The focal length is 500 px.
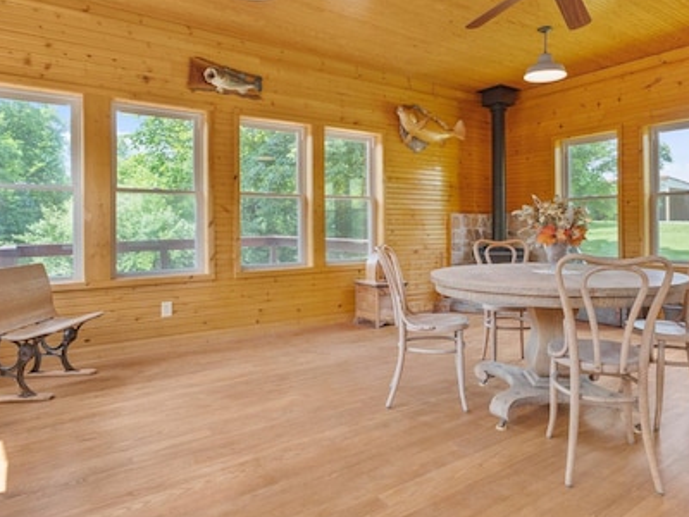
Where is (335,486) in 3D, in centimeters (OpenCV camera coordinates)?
(-3, 93, 210)

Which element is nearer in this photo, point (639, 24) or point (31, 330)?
point (31, 330)

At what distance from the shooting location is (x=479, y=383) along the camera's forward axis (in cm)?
328

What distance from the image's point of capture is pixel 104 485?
7.24ft

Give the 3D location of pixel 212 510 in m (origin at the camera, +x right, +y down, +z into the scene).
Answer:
(-0.48, 0.94, 1.98)

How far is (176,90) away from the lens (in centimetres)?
446

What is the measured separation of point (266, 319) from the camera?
5022 mm

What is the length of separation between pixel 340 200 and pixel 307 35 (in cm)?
174

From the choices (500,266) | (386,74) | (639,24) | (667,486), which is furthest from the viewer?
(386,74)

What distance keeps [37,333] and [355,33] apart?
3.48 meters

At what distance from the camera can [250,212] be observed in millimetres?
4957

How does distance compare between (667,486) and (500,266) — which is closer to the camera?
(667,486)

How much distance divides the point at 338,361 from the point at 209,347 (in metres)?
1.29

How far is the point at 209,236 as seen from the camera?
15.4 feet

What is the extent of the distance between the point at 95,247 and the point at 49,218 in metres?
0.40

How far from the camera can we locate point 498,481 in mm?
2078

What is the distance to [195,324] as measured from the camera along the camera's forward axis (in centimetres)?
463

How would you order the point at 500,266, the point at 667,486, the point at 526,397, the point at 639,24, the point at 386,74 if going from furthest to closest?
the point at 386,74, the point at 639,24, the point at 500,266, the point at 526,397, the point at 667,486

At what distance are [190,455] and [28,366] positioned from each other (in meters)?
2.24

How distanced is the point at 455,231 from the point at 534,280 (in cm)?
390

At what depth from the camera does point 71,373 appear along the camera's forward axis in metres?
3.80

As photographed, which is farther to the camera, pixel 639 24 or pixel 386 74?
pixel 386 74

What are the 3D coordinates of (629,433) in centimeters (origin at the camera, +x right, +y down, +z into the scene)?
(138, 84, 234)
